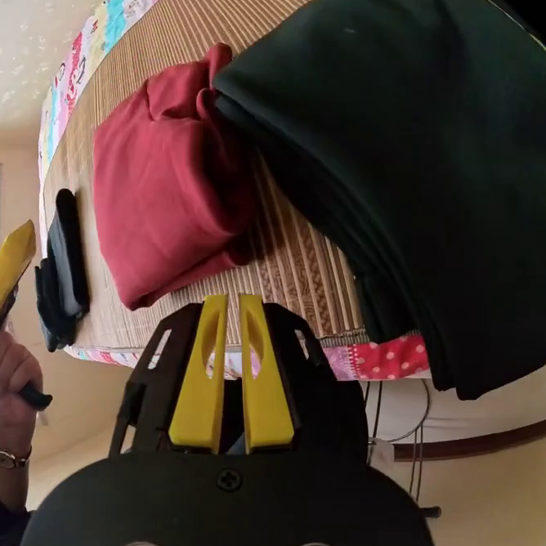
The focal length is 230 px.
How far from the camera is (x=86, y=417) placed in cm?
103.2

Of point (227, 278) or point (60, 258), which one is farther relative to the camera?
point (60, 258)

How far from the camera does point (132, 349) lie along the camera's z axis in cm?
39.7

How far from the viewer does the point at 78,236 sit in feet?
1.574

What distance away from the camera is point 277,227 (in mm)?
231

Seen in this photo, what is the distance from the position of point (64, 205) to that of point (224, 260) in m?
0.598

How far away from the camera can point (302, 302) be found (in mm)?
231

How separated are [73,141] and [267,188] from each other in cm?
74.2

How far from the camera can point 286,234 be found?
0.747ft

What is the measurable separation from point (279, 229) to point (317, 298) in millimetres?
78

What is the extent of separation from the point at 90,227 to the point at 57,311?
430 millimetres

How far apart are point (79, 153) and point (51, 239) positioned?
0.352 meters

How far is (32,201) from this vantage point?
0.920m

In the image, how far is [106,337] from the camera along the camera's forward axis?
0.461 meters

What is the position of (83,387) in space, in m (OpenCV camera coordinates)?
(-1.288, 0.773, 1.081)

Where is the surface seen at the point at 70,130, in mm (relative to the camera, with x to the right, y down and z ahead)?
(-635, -519, 491)

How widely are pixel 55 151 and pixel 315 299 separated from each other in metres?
1.094

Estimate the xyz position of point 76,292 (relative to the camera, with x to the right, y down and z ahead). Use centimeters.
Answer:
(-52.2, 3.6, 46.3)

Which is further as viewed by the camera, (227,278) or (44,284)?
(44,284)

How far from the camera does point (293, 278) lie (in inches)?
9.12
